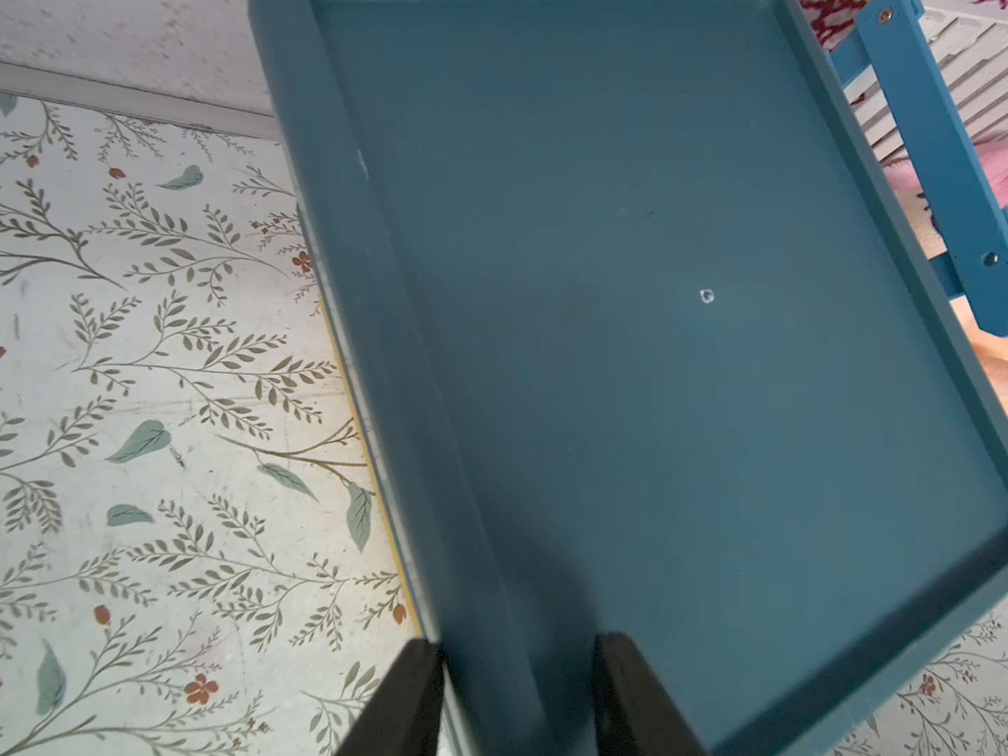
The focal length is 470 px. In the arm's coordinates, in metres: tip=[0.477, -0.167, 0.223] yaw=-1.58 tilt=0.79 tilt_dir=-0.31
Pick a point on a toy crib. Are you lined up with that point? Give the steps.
Toy crib: at (970, 89)
Where the gripper would land if it went straight down: (529, 660)
Error right in the image: about 0.309 m
Error up in the image: about 0.280 m
Image right, in the arm's axes = (cos(yaw), sin(yaw)) = (cos(-1.58), sin(-1.58)) = (-0.009, -1.000)
Image up, in the arm's axes = (-sin(yaw), cos(yaw)) = (1.000, -0.009)
Move = error right * image right + error up * image up = 0.309 * (-0.009, -1.000) + 0.280 * (1.000, -0.009) = (0.277, -0.312) m
Target = tip + move = (0.477, -0.167) + (0.277, -0.312) = (0.754, -0.479) m
Length of the move = sqrt(0.277^2 + (-0.312)^2) = 0.417 m
Lined up (within 0.02 m)? 0.417 >= 0.02, so no
